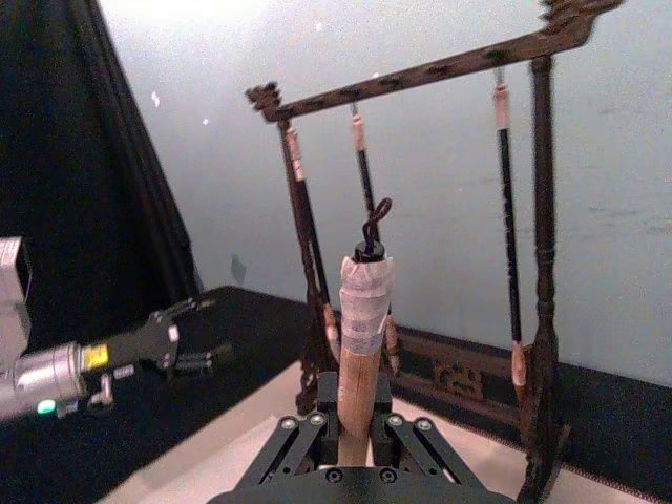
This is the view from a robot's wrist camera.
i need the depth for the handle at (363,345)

120 mm

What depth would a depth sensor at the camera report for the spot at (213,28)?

703 mm

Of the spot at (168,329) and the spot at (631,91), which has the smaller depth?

the spot at (631,91)

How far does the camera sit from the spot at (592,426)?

388 mm

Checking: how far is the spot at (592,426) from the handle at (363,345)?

383 mm

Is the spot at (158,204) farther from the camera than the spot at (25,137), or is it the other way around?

the spot at (158,204)

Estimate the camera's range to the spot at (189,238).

1062 mm

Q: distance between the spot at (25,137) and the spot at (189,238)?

398 mm

